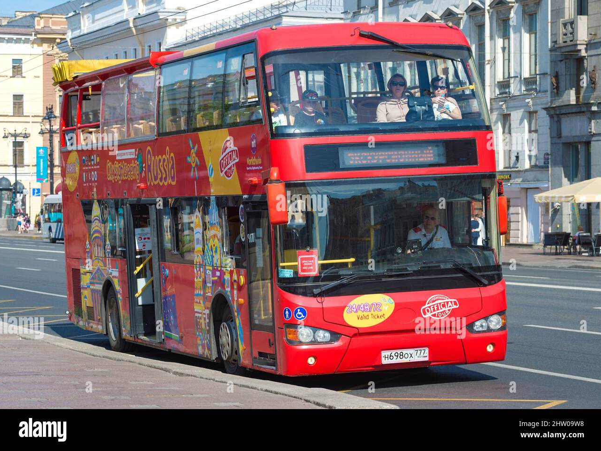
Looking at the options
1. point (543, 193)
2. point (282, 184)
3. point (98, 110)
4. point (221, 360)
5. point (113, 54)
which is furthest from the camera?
point (113, 54)

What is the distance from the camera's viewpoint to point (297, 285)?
1065 cm

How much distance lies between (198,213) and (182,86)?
1.67m

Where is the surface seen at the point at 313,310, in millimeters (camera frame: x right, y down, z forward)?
(130, 848, 10609)

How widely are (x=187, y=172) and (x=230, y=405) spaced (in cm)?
492

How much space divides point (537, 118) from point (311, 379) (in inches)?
1435

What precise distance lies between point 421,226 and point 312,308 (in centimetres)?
140

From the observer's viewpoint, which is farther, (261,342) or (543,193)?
(543,193)

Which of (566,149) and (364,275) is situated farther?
(566,149)

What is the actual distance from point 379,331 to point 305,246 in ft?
3.78

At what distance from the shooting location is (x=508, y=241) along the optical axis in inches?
1902

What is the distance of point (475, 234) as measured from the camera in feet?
36.4

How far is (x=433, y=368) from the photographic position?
12944 mm

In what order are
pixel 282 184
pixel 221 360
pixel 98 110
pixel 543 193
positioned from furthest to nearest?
pixel 543 193, pixel 98 110, pixel 221 360, pixel 282 184

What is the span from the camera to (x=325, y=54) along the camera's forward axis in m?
11.1

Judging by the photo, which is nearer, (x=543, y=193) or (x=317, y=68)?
(x=317, y=68)

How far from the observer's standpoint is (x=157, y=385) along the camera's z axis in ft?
34.5

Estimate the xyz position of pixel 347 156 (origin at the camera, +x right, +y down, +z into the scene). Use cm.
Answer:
(48, -70, 1080)

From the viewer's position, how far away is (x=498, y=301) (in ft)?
36.5

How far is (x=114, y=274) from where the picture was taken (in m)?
16.2

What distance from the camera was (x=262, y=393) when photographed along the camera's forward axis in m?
9.81

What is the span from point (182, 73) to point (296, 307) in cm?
423
